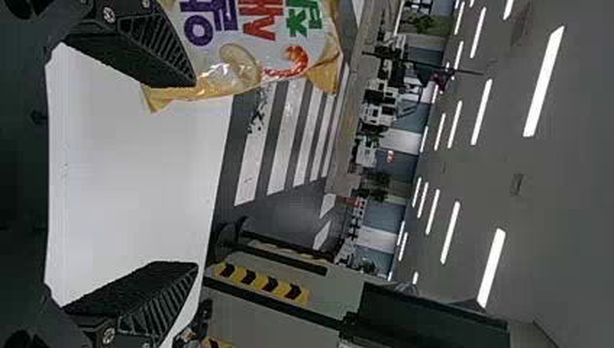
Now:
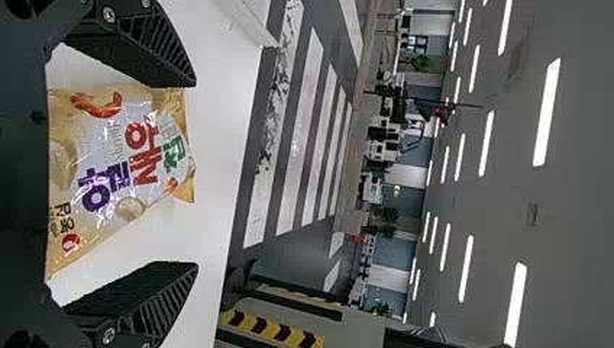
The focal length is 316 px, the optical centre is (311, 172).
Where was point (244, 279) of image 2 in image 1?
[234, 234]
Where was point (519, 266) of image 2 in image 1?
[498, 231]
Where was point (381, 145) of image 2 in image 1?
[377, 109]
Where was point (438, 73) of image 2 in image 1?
[441, 35]
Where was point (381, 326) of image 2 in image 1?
[361, 281]
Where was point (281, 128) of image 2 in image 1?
[275, 88]
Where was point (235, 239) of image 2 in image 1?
[226, 196]
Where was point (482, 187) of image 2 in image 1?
[474, 156]
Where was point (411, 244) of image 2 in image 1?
[401, 208]
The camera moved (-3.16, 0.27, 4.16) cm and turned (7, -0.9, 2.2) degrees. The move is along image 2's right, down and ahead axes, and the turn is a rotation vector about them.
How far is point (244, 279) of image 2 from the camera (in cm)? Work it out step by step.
Same point in image 1: (234, 234)
Lens distortion: small
Without the rotation = (234, 234) rotated by (-7, 0.9, -2.2) degrees = (240, 278)
Shift in x = 240 − 244 = -4 px, too small to triangulate
Depth by eye ≈ 261.5 cm
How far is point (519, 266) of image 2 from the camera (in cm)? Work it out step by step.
Same point in image 1: (498, 231)
Lens distortion: small
Without the rotation = (498, 231) rotated by (-7, 0.9, -2.2) degrees = (513, 265)
Shift in x = 513 − 519 = -6 px, too small to triangulate
Depth by eye ≈ 367.1 cm
